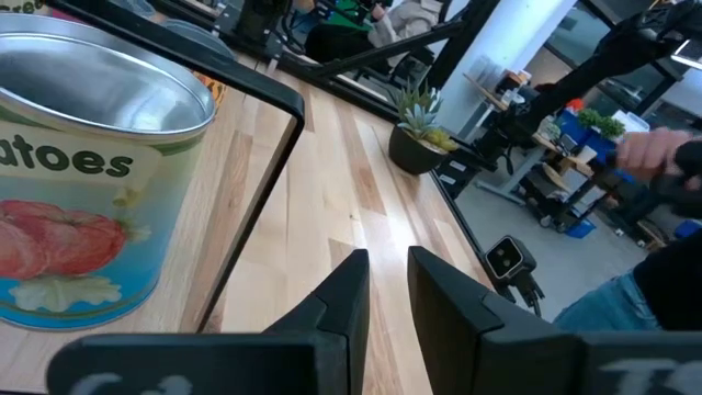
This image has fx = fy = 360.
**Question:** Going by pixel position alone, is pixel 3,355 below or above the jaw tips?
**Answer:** below

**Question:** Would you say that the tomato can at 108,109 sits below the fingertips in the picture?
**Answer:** no

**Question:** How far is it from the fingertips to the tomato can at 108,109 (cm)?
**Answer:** 10.0 centimetres

